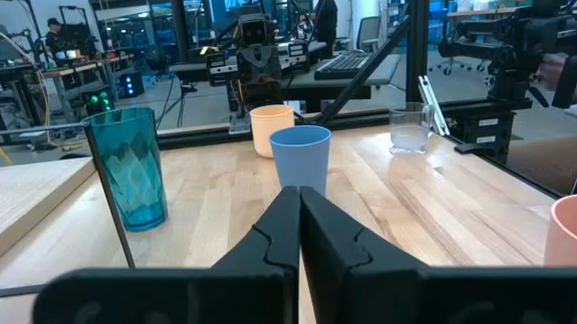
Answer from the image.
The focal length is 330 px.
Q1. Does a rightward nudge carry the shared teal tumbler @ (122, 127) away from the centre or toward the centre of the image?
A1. toward the centre

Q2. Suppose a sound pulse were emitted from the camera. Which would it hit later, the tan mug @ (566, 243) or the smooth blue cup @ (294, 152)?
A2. the smooth blue cup

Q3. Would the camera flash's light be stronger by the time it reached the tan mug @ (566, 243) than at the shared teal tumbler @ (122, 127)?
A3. yes

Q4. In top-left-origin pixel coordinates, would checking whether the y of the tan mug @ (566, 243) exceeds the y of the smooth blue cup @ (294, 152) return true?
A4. yes

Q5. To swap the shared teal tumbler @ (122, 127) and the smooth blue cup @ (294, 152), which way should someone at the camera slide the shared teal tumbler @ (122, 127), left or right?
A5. right

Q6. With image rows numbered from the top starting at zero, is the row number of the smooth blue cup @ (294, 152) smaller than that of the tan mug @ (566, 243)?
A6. yes

